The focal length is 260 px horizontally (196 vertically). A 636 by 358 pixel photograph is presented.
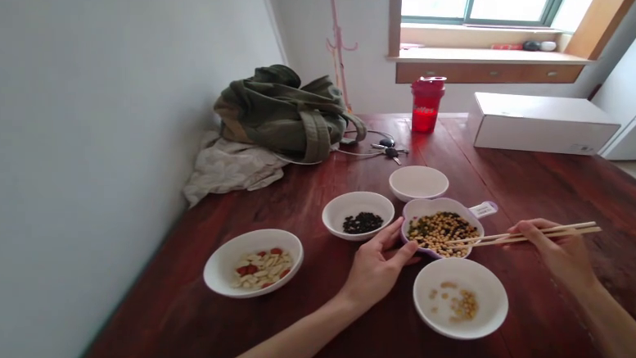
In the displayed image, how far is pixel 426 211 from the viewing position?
45.0 centimetres

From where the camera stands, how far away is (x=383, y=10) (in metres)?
1.34

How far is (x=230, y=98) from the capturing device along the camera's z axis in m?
0.65

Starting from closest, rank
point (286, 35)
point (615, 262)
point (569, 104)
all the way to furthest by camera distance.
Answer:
point (615, 262) → point (569, 104) → point (286, 35)

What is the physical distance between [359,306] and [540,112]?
712 mm

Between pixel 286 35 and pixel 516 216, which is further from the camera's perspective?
pixel 286 35

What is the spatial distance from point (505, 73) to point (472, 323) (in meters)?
2.23

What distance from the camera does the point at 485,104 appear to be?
602 millimetres

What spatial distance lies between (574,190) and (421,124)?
17.89 inches

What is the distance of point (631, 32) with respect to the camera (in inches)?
44.83

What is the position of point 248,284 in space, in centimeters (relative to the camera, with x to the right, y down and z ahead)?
(-8.8, 19.5, 41.7)

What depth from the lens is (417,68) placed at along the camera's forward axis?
1.71 m

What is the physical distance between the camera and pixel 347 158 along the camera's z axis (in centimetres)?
67.0

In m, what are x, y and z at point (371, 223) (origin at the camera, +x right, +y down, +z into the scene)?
(0.096, 0.108, 0.471)

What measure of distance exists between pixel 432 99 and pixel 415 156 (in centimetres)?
22.1

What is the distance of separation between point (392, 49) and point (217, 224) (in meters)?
1.68

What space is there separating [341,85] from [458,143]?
1.21 meters

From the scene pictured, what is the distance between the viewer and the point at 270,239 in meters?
0.45

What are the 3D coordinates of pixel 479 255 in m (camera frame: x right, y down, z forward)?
(0.273, 0.179, 0.394)

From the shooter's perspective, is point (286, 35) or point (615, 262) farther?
point (286, 35)

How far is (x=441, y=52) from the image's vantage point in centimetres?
162.1

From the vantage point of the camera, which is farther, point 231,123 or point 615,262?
point 231,123

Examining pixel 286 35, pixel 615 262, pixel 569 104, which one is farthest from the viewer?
pixel 286 35
